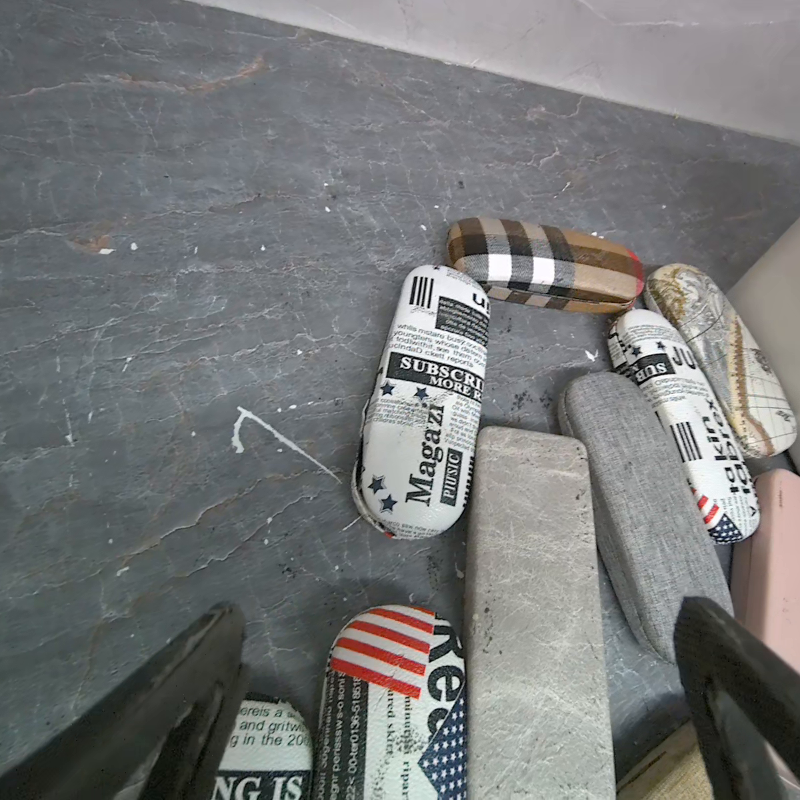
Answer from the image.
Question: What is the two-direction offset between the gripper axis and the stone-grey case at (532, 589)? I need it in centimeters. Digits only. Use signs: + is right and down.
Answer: (3.4, 9.4)

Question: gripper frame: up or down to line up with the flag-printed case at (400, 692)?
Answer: down

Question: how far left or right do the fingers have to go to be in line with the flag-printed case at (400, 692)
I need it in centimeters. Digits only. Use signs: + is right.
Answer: -2.5

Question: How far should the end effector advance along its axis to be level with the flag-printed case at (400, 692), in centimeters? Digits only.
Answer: 4.6

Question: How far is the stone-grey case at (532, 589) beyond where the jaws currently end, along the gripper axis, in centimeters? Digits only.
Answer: 8.9

